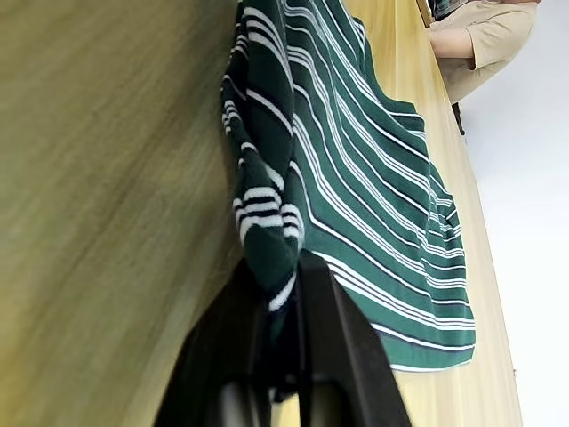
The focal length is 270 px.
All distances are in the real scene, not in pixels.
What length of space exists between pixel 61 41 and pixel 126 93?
0.77 inches

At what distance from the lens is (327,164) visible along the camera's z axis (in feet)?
0.500

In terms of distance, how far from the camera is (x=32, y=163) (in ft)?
0.213

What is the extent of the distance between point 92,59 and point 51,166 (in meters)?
0.037

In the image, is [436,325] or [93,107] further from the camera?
[436,325]

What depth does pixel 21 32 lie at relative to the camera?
67 millimetres

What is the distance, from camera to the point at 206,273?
0.092m

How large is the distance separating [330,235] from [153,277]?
89 millimetres

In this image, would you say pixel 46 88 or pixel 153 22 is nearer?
pixel 46 88

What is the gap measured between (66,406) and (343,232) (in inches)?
5.12

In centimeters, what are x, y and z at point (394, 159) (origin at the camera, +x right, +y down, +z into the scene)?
(9.4, -6.1, 23.2)

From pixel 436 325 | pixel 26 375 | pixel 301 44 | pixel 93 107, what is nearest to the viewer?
pixel 26 375

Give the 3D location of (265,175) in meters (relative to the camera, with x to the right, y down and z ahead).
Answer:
(-0.007, -0.018, 0.090)

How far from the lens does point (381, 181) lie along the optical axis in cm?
20.9

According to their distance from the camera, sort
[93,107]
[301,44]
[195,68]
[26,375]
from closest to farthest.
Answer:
[26,375] < [93,107] < [195,68] < [301,44]

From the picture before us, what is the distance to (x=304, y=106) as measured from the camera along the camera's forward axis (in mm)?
137

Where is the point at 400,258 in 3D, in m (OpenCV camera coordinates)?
(0.085, 0.021, 0.200)

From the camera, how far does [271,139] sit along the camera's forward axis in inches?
3.97

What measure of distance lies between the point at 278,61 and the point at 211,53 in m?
0.030

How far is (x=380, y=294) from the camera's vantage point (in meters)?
0.167

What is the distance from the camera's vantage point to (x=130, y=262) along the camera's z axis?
77mm

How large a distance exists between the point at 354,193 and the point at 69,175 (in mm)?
144

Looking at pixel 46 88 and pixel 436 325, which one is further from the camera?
pixel 436 325
